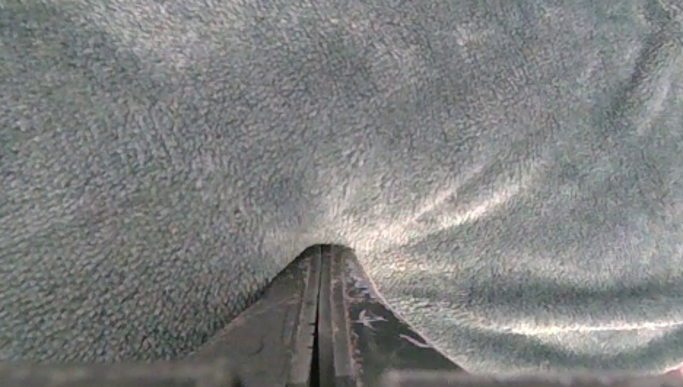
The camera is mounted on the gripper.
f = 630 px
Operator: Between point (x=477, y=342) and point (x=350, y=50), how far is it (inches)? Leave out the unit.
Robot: 3.1
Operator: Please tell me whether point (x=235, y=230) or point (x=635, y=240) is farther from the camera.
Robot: point (x=635, y=240)
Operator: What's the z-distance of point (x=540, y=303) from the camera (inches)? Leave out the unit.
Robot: 6.3
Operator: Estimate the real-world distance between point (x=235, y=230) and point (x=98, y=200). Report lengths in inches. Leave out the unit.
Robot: 1.1
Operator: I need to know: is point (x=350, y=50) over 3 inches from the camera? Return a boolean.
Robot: true
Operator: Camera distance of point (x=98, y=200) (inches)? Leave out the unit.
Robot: 4.8
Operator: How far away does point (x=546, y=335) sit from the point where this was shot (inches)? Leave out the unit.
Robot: 6.6
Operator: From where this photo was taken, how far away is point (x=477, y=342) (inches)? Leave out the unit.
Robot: 6.3
